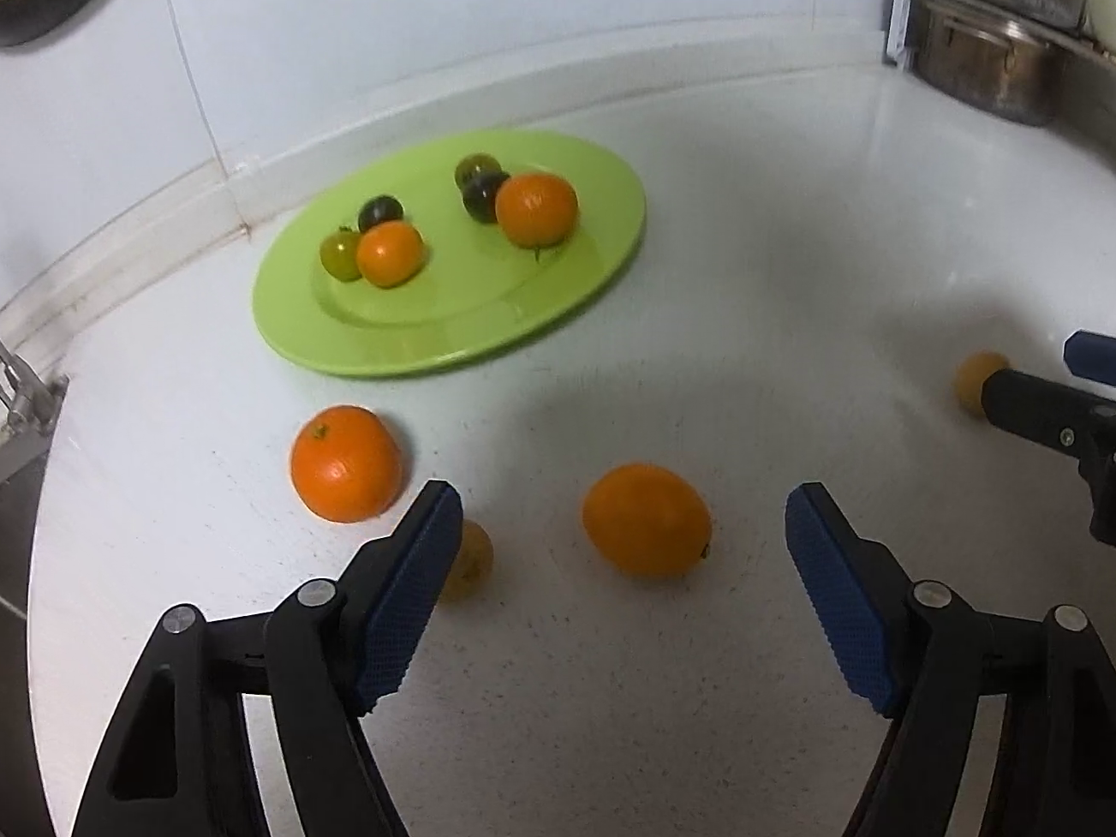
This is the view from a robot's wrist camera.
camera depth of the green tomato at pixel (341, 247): 237 millimeters.
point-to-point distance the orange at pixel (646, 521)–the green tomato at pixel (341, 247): 206 millimeters.
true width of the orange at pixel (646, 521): 35 millimeters.
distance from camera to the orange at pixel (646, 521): 136 millimeters.
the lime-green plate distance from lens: 238 millimeters.
